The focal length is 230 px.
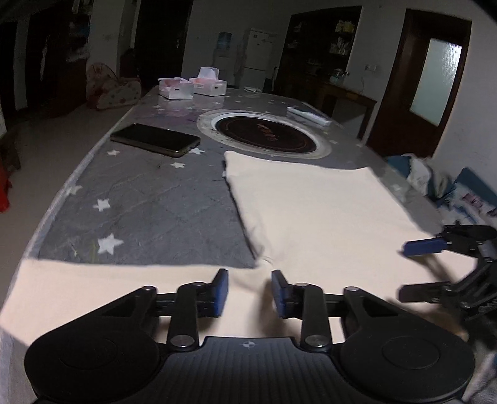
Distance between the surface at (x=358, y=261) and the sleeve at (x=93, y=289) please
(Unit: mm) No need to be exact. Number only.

251

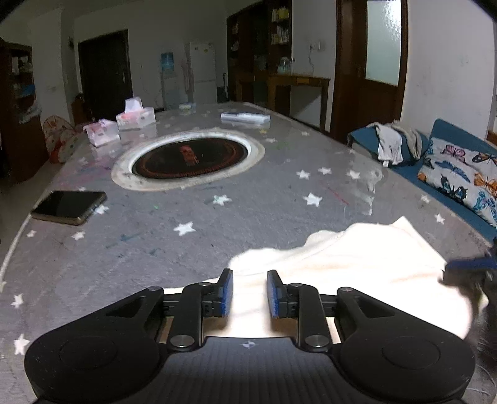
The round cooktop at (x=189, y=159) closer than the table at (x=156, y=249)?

No

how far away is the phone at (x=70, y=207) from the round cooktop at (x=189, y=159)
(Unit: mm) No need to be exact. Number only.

245

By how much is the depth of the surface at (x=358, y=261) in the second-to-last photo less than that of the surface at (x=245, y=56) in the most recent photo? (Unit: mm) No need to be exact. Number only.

3459

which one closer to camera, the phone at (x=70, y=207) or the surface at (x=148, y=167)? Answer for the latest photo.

phone at (x=70, y=207)

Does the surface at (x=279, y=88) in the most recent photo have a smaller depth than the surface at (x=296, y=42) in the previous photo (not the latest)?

Yes

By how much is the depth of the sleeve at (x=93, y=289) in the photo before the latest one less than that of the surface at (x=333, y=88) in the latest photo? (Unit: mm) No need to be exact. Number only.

1953

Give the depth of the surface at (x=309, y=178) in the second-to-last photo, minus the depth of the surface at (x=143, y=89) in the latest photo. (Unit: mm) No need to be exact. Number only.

-3396

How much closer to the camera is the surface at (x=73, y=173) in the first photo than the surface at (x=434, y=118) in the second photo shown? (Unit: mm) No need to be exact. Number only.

965

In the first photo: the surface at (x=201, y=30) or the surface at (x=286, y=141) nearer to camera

surface at (x=286, y=141)

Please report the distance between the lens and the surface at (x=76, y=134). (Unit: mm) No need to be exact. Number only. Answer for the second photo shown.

2413

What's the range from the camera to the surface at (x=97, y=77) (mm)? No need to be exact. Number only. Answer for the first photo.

2671

